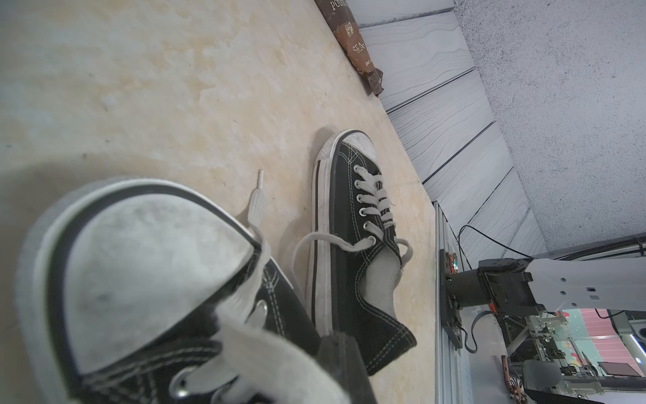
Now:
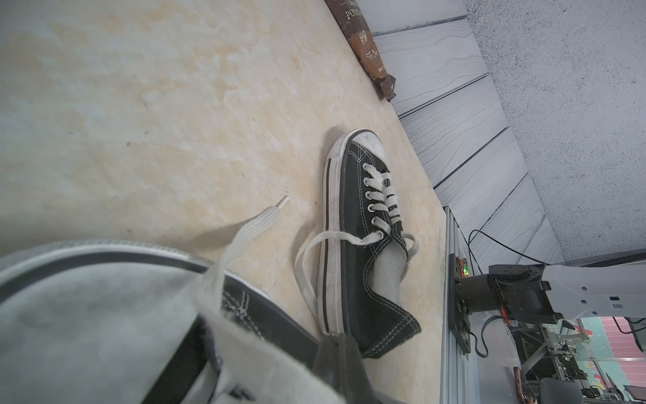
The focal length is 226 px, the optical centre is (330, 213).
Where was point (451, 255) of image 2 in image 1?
[441, 250]
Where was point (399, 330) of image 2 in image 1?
[394, 344]
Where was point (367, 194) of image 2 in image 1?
[359, 197]
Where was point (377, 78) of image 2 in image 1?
[364, 72]
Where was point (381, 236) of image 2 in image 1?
[373, 242]
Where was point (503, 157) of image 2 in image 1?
[489, 151]
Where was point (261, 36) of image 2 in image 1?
[241, 28]
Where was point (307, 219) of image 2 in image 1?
[296, 226]
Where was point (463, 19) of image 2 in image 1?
[450, 12]
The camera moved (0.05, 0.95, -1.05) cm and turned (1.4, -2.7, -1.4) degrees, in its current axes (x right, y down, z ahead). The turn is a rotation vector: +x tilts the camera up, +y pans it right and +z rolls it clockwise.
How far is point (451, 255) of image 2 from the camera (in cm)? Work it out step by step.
Same point in image 1: (441, 250)
Lens distortion: small
Without the rotation = (441, 250) rotated by (-1.4, 2.7, 1.4) degrees = (454, 260)
Disparity in y = 260 - 255 = 5 px, too small to triangulate
Estimated depth ≈ 51.2 cm
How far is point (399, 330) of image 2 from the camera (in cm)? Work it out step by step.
Same point in image 1: (394, 344)
Lens distortion: small, but non-square pixels can throw off triangulation
Estimated depth ≈ 16.4 cm
